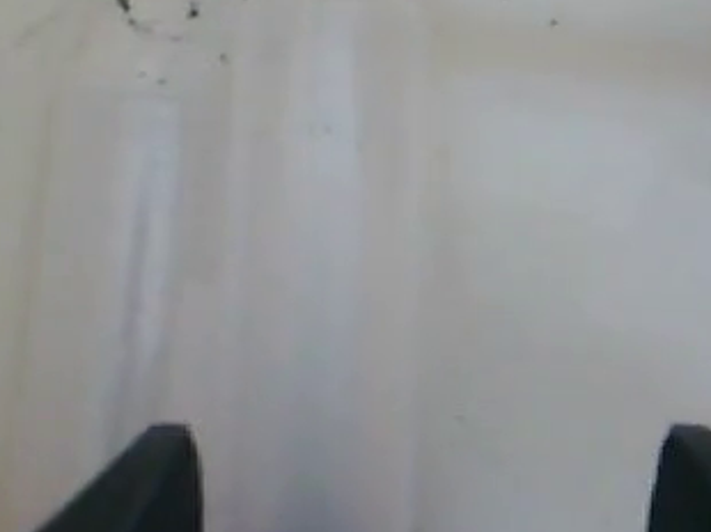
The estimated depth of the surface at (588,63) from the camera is 6.9 inches.
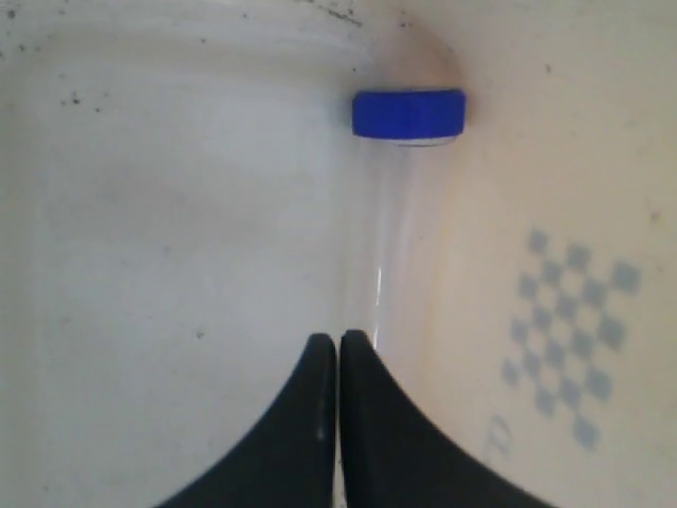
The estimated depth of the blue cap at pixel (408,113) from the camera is 6.7 inches.
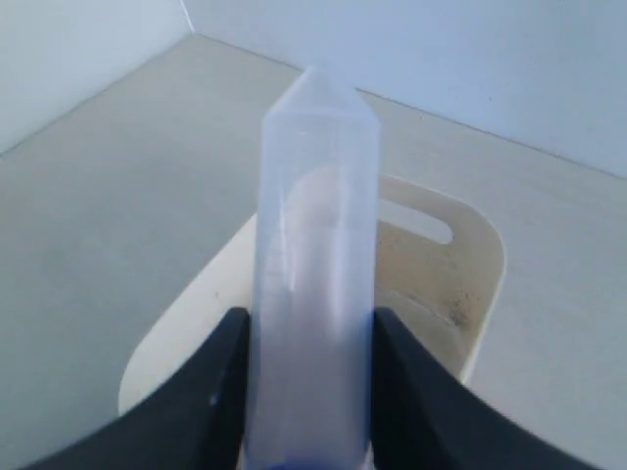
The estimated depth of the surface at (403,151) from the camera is 22.5 inches.
